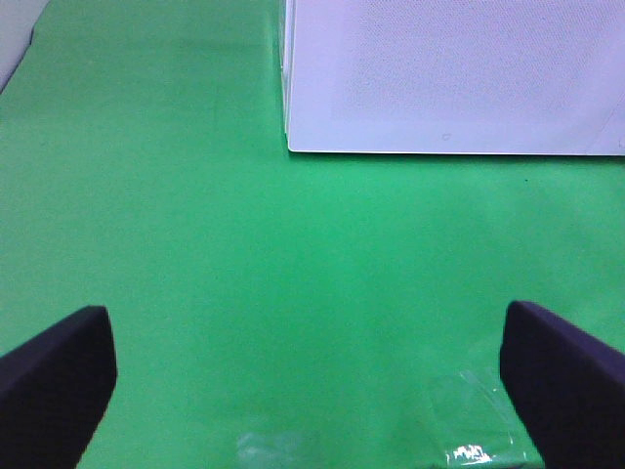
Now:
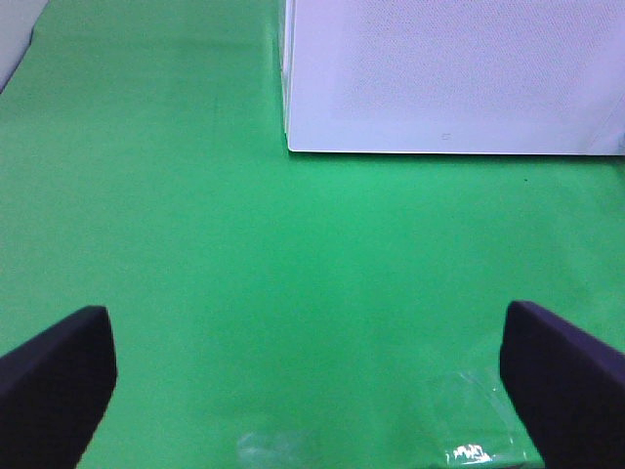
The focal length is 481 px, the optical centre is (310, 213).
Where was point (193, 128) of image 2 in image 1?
[193, 128]
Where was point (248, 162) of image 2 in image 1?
[248, 162]
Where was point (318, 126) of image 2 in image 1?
[318, 126]
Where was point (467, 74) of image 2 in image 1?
[467, 74]
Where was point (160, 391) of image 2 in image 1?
[160, 391]
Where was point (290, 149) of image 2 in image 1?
[290, 149]
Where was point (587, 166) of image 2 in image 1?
[588, 166]
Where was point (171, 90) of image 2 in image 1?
[171, 90]
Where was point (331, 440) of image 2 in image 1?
[331, 440]
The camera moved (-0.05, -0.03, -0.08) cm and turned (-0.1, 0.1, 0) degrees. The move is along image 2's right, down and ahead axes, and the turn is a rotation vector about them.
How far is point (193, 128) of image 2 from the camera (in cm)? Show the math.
In image 1: (193, 128)
Lens distortion: small
Without the rotation = (193, 128) rotated by (0.1, -0.1, 0) degrees = (192, 127)
Shift in x = 192 - 193 = -1 px, too small to triangulate
Estimated depth ≈ 58.8 cm
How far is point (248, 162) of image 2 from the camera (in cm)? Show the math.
In image 1: (248, 162)
Lens distortion: small
Without the rotation = (248, 162) rotated by (0.1, -0.1, 0) degrees = (247, 161)
Shift in x = 247 - 248 = -1 px, too small to triangulate
Estimated depth ≈ 55.0 cm
